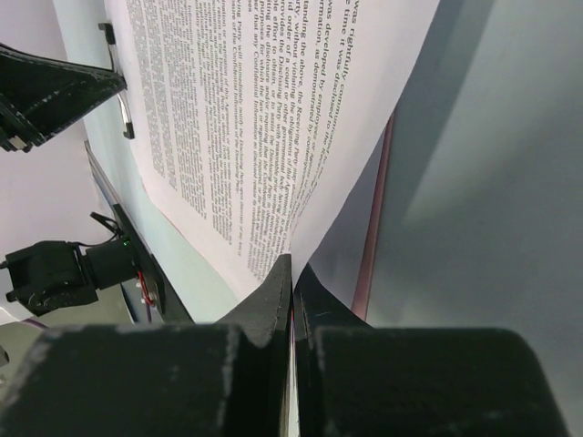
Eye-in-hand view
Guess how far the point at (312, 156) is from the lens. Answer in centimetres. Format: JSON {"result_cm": 14.2}
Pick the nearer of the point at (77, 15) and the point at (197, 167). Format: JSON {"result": "point at (197, 167)"}
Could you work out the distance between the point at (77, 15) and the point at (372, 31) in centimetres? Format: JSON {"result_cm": 46.2}
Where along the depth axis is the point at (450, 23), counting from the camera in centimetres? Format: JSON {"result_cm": 7.9}
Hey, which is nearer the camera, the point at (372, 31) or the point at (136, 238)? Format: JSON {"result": "point at (372, 31)"}
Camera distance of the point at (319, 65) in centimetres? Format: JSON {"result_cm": 12.6}
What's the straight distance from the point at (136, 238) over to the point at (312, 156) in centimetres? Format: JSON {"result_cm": 44.2}
